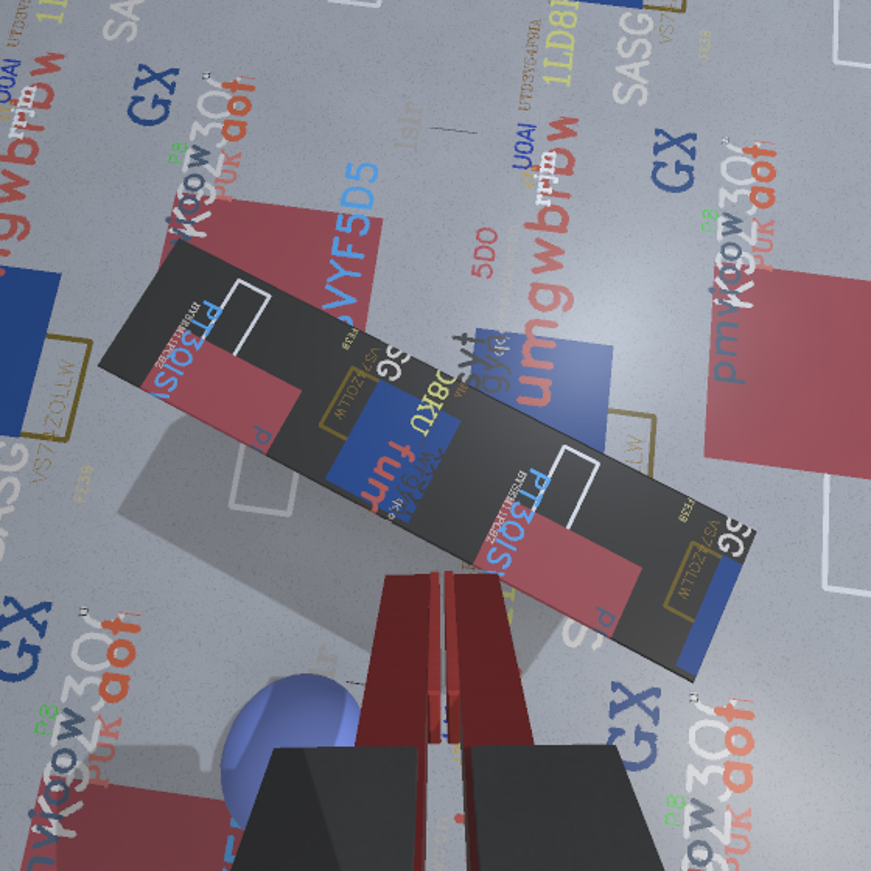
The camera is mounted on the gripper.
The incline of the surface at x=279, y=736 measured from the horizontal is 36 degrees.
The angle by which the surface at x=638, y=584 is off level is 0 degrees.
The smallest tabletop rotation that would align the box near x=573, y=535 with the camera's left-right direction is 28 degrees.
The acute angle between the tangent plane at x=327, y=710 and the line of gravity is 25 degrees.
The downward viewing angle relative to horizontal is 82 degrees.
